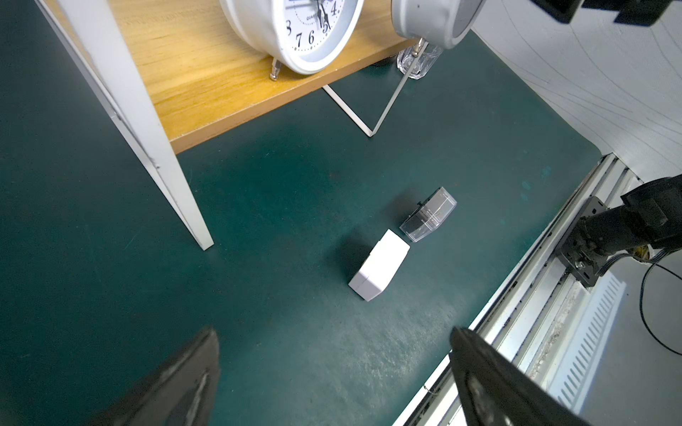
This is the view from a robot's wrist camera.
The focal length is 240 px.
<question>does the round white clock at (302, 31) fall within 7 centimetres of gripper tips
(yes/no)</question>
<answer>no</answer>
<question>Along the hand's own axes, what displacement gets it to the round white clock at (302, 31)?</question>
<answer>2.2 centimetres left, 11.2 centimetres up, 11.4 centimetres forward</answer>
